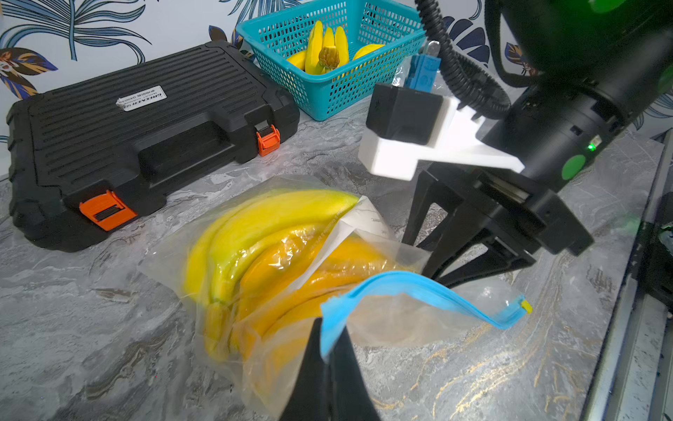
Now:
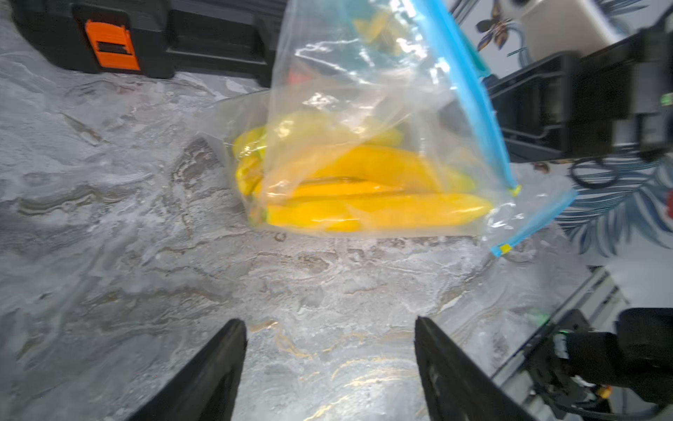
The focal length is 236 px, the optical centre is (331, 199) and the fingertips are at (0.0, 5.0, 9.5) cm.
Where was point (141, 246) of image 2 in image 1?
[198, 374]
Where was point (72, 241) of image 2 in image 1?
[140, 402]
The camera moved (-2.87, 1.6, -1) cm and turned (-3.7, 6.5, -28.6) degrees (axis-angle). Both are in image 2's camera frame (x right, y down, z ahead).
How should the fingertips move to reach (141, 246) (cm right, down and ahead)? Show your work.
Match in image 1: (198, 374)
Lens distortion: small, but non-square pixels can throw off triangulation
Estimated depth: about 23.4 cm
Right of the camera: about -19.0 cm
Down from the camera: about 4.5 cm
Offset = (right, down, depth) - fingertips = (-19.0, 4.5, 23.4) - (0.0, 5.0, 9.5) = (-19.0, -0.5, 13.9) cm
If I closed now, would that point be between the fingertips? no
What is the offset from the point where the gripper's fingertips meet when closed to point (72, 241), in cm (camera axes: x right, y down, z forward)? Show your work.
Match in image 1: (140, 402)
Lens distortion: small, but non-square pixels can throw off triangulation
Estimated depth: about 21.6 cm
Right of the camera: about -23.8 cm
Down from the camera: about 3.7 cm
Offset = (right, down, depth) - fingertips = (-23.8, 3.7, 21.6) - (0.0, 5.0, 9.5) = (-23.8, -1.3, 12.1) cm
If I closed now, would that point be between the fingertips? no
